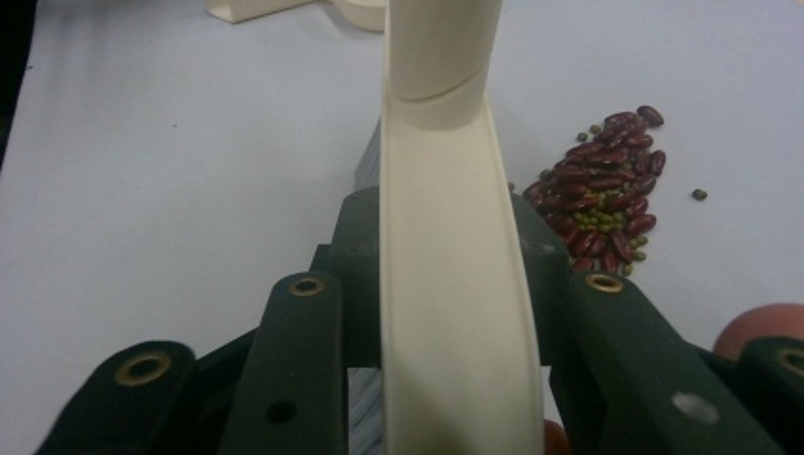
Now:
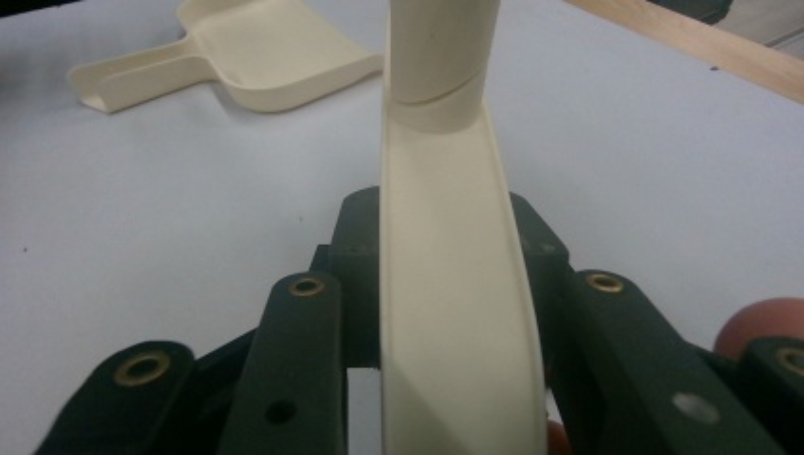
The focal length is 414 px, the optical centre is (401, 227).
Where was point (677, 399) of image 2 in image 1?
on the gripper
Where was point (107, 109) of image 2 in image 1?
[232, 18]
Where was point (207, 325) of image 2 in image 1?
[330, 194]
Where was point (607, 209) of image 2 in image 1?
[698, 138]
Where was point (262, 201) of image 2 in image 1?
[373, 104]
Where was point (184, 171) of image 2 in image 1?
[302, 75]
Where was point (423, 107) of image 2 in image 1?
moved
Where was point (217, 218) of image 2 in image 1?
[333, 114]
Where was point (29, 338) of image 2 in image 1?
[186, 189]
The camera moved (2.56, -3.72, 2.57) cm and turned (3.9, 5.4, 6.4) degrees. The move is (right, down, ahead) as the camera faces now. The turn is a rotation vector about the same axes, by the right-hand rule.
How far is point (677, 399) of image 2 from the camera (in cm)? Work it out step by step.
In image 1: it moves with the camera, so can't triangulate
Estimated depth ≈ 4.9 cm
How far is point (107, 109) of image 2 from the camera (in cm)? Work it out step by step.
In image 1: (232, 18)
Lens distortion: small
Corrected for the turn = (232, 18) rotated by (-3.9, -5.4, -6.4) degrees = (169, 66)
Disparity in x = 169 − 107 = 62 px
Pixels from centre = 169 − 401 = -232 px
Depth = (focal length × move right − pixels from centre × move ahead) ÷ disparity = (414 × 2.56 − (-232) × 2.57) ÷ 62 = (1059.84 − (-596.24)) ÷ 62 = 1656.08 ÷ 62 = 26.7 cm
